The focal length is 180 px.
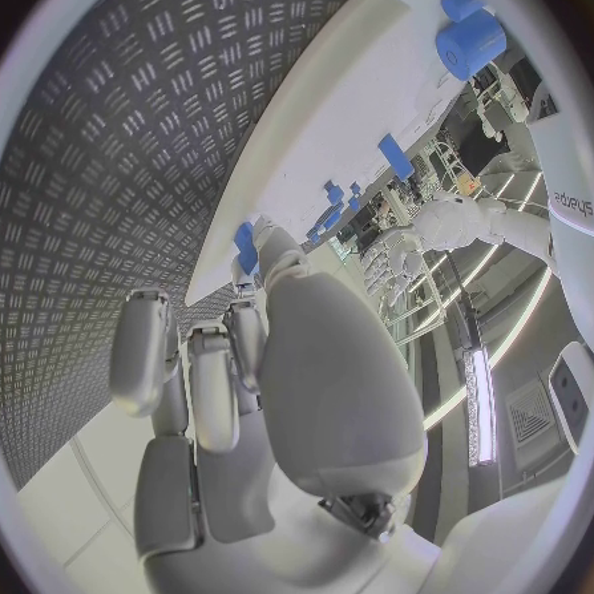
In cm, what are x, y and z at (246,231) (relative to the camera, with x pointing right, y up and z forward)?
(-3.4, 3.5, 11.6)

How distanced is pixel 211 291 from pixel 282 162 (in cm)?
14.8

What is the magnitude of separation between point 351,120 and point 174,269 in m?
0.132

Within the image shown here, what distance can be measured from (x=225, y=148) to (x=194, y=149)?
0.016 metres

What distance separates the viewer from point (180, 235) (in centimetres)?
8.8

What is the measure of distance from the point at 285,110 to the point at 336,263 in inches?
57.81

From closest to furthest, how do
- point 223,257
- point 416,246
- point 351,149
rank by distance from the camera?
point 351,149, point 223,257, point 416,246

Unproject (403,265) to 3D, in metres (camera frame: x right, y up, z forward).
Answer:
(0.251, 0.061, 0.384)

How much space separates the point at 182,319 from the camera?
0.184 m

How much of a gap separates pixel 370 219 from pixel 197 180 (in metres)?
2.166

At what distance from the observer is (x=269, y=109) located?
6.3 centimetres

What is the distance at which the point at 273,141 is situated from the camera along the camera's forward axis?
6.9 centimetres

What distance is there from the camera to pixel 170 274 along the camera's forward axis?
106 millimetres

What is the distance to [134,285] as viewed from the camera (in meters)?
0.082

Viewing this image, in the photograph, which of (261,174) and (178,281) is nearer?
(261,174)

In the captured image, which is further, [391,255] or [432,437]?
[432,437]

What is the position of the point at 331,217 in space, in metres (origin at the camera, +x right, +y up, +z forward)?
(0.057, 0.105, 0.284)

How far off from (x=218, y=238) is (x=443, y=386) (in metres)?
3.166

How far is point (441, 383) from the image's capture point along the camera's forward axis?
6.954ft

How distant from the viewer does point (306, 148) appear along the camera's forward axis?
0.078 meters

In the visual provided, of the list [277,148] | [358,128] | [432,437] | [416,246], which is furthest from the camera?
[432,437]

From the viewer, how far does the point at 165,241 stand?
0.082 meters

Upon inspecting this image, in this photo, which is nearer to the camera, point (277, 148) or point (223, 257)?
point (277, 148)
